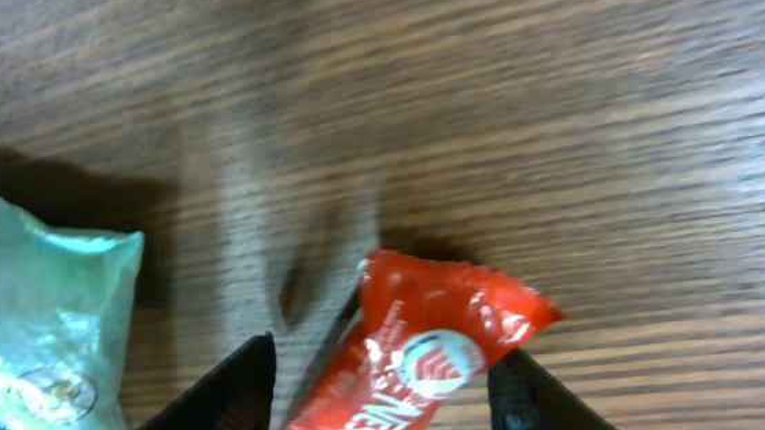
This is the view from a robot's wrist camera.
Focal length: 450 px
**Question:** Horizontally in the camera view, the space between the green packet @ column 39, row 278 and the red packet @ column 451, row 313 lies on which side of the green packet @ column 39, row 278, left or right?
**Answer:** right

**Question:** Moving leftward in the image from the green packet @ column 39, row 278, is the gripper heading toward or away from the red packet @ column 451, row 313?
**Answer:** away from

